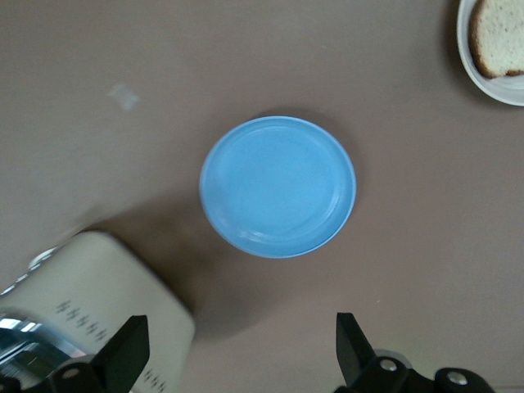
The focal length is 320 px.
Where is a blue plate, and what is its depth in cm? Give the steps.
Position in the image: (279, 183)
Edges: (200, 187), (355, 187)
Span in the image = 355 - 200 = 155 px
Real span ≈ 20.1 cm
Depth = focal length * real span / span in the image = 320 * 20.1 / 155 = 41.5 cm
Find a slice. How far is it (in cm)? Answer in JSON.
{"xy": [497, 20], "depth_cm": 33.2}
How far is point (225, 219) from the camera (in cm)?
44.2
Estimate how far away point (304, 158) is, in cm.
40.5
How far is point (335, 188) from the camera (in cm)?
41.9
